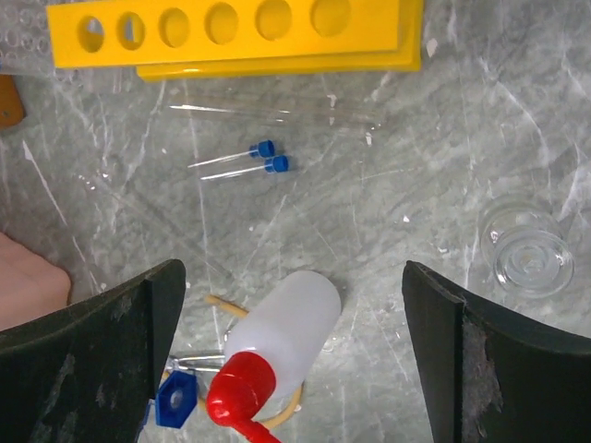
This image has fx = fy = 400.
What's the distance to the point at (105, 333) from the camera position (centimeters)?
approx. 9.3 cm
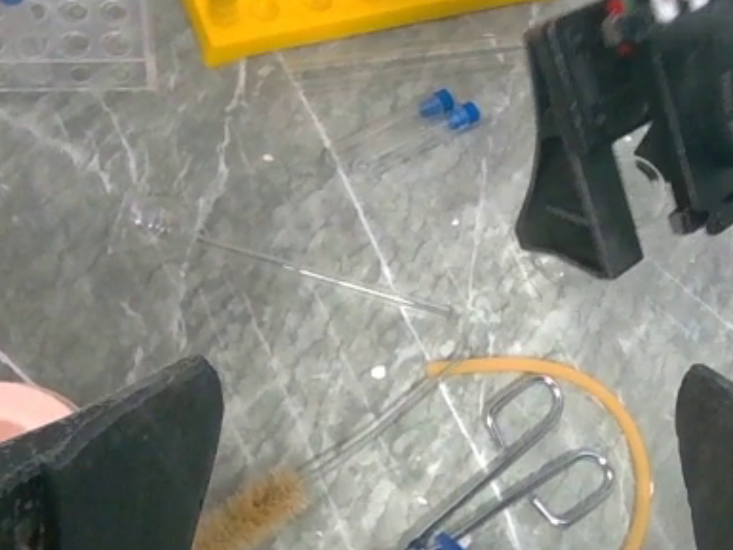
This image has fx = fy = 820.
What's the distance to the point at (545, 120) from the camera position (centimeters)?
approx. 30.9 cm
